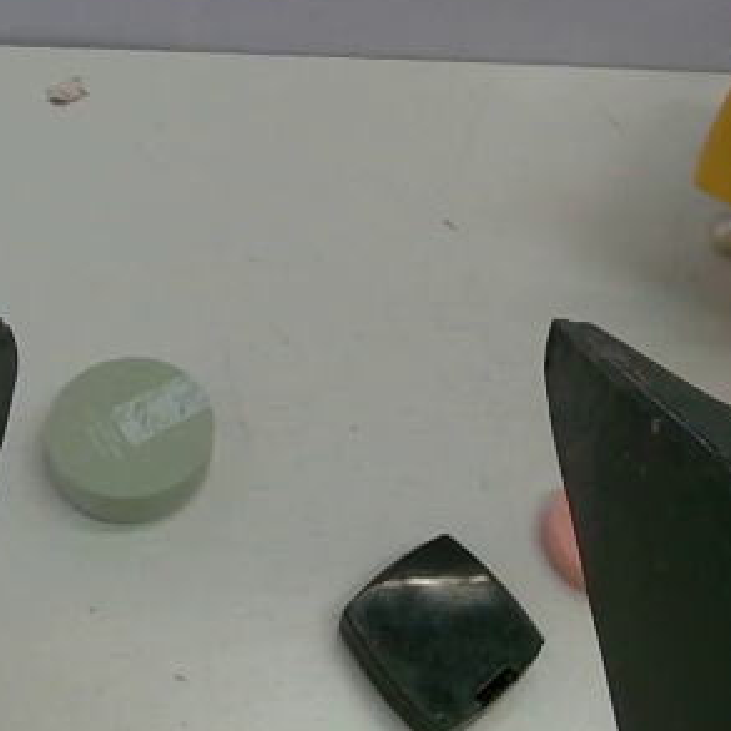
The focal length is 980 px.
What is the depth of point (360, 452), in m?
0.483
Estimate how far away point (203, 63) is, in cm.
68.9
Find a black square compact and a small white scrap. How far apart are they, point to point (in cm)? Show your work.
Black square compact: pixel (442, 634), depth ≈ 40.3 cm
Small white scrap: pixel (66, 88), depth ≈ 65.3 cm
Gap across the image ≈ 34.0 cm
Depth gap = 65.3 - 40.3 = 25.0 cm
Straight-line distance = √(gap across the image² + depth gap²) = √(34.0² + 25.0²) = 42.2 cm
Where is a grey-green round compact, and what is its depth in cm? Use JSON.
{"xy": [130, 435], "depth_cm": 44.3}
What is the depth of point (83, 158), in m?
0.609
